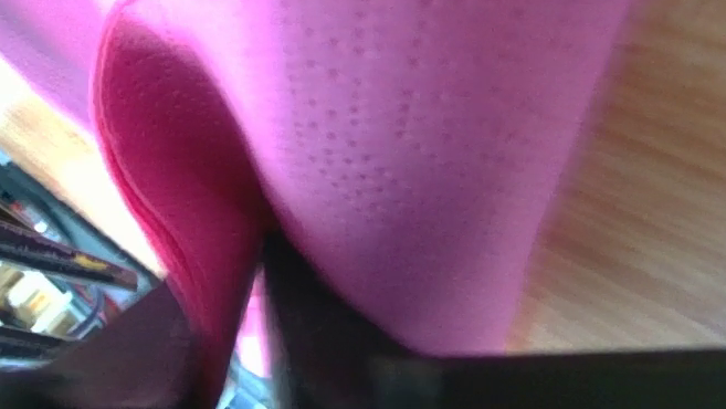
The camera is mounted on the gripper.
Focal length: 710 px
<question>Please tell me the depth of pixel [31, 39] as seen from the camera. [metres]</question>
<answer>~0.160 metres</answer>
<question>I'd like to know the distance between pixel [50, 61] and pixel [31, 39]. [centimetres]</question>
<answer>~0.7 centimetres</answer>
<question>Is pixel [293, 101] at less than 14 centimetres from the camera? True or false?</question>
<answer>True</answer>
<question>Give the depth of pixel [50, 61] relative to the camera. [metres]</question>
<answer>~0.165 metres</answer>
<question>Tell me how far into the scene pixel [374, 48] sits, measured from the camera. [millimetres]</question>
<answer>~67 millimetres</answer>
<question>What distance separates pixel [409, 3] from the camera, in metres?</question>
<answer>~0.062 metres</answer>
